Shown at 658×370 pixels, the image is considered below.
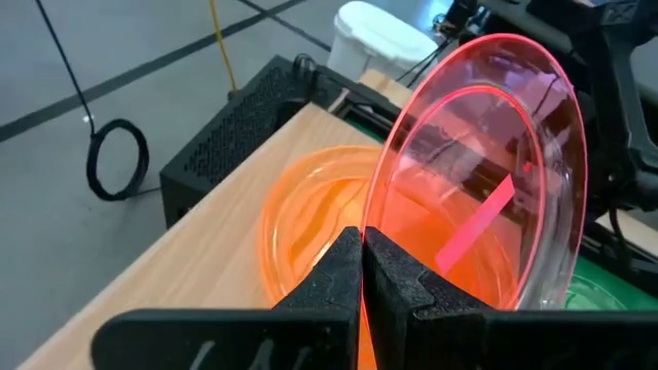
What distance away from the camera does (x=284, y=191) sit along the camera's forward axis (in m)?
0.173

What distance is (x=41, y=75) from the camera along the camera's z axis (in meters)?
1.217

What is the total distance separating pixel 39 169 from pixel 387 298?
1.321 m

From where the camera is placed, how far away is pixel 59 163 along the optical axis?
1048 millimetres

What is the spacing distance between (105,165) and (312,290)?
49.41 inches

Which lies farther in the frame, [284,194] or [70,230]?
[70,230]

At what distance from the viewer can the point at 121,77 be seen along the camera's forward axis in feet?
4.392

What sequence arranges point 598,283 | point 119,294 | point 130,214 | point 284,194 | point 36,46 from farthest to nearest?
point 36,46 > point 130,214 > point 598,283 > point 284,194 > point 119,294

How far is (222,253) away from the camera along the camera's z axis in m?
0.150

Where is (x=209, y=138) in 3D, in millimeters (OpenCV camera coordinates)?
(-250, -102, 678)

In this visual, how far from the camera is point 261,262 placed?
0.152 m

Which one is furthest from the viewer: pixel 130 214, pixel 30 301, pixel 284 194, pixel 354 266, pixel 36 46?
pixel 36 46

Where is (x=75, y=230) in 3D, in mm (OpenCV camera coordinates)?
(-748, 124, 961)

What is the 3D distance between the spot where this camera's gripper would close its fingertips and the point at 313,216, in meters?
0.067

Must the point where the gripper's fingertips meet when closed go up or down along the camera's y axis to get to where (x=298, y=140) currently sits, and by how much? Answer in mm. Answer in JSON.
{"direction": "up", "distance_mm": 49}

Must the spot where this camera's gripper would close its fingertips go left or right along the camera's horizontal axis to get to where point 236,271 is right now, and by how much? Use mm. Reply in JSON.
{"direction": "left", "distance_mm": 52}

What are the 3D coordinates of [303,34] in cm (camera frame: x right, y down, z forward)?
(-16.5, -90.3, 194.6)

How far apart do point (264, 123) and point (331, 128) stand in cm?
55.0

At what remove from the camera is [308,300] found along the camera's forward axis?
61mm

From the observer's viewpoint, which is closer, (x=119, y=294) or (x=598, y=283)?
(x=119, y=294)

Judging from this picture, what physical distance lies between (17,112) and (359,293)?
1.505m

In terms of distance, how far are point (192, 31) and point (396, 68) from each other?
109.2 cm

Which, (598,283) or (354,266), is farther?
(598,283)

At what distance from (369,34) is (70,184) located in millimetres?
1109

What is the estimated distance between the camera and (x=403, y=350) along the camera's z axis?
6.3 cm

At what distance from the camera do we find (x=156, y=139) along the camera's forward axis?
1221 mm

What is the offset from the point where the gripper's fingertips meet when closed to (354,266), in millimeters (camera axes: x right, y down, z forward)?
(-5, -1, -34)
